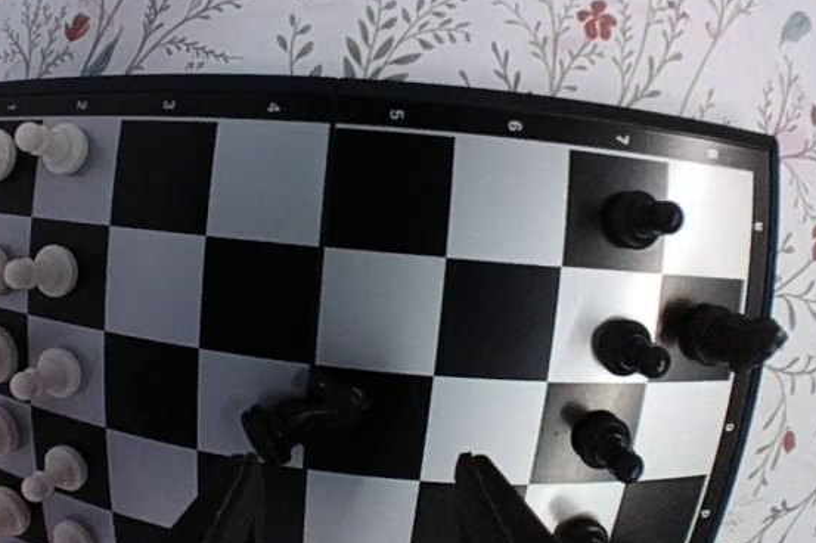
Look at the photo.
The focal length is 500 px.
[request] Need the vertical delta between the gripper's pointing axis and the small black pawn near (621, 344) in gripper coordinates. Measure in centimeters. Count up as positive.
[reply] 0.7
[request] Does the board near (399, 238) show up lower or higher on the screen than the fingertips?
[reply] higher
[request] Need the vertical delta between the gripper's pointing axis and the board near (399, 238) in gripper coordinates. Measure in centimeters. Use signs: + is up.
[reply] 2.8
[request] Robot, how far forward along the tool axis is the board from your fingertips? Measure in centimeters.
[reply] 5.3
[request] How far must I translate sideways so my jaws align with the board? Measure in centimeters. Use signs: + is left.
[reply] -1.0
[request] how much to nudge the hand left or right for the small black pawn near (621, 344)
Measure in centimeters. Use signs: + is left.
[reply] -7.0
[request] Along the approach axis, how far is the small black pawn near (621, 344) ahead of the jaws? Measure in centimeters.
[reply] 3.1
